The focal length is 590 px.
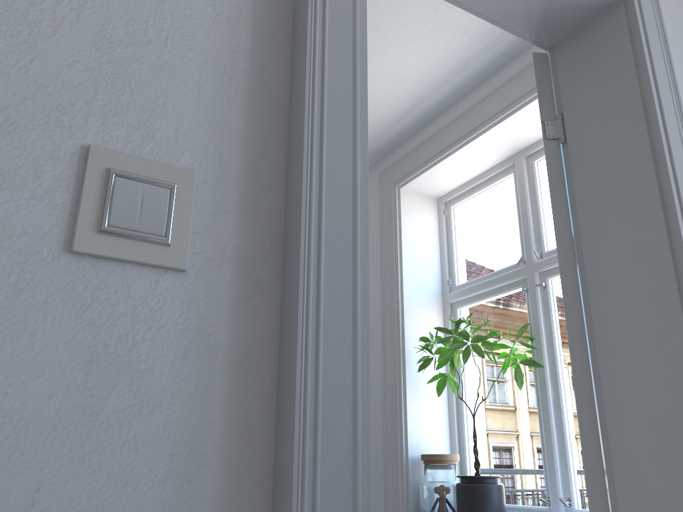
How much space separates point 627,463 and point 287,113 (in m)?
0.97

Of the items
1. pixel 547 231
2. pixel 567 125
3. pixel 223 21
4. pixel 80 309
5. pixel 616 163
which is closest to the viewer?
pixel 80 309

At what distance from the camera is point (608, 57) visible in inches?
55.6

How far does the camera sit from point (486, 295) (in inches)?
129

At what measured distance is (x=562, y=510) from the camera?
2605 millimetres

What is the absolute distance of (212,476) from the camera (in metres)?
0.63

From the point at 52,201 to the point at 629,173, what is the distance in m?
1.17

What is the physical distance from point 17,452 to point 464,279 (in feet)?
10.3

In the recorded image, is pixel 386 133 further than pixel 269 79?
Yes

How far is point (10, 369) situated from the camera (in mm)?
564

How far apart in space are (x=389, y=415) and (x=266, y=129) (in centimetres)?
272

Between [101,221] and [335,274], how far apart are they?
274 mm

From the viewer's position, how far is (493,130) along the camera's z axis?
3.02 m

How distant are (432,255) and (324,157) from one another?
2.91 m

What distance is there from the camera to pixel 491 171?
3.40 metres

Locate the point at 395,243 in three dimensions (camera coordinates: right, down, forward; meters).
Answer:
(0.32, -0.10, 3.55)

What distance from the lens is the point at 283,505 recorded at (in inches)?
24.8

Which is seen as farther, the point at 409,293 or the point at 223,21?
the point at 409,293

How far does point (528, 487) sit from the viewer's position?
2.84 metres

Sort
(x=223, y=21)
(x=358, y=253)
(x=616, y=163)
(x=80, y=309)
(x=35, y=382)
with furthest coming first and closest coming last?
(x=616, y=163), (x=223, y=21), (x=358, y=253), (x=80, y=309), (x=35, y=382)

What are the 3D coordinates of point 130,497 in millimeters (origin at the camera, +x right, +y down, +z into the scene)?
(-209, 234, 585)

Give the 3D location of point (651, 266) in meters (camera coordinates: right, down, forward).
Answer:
(0.64, 0.01, 1.22)

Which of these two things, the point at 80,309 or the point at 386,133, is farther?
the point at 386,133
